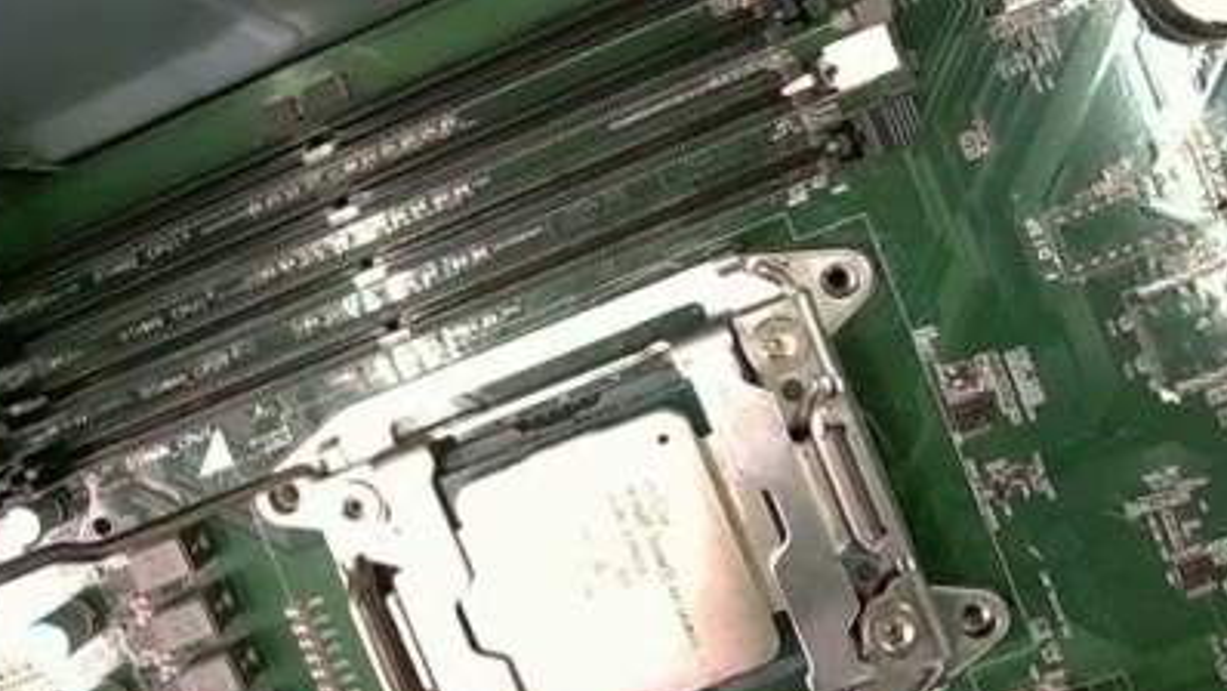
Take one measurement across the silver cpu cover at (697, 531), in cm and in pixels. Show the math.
True size ≈ 8.3 cm
Edge pixels: (375, 657), (878, 461)
Apparent size = √((878 − 375)² + (657 − 461)²) = 540 px
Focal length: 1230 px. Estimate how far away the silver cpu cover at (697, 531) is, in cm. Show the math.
Depth = focal length × true size / apparent size = 1230 × 8.3 / 540 = 18.9 cm
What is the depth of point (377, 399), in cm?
19.3
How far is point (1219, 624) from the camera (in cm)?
18.1
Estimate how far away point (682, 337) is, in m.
0.181
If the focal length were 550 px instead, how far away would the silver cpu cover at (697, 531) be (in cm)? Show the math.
Depth = focal length × true size / apparent size = 550 × 8.3 / 540 = 8.5 cm
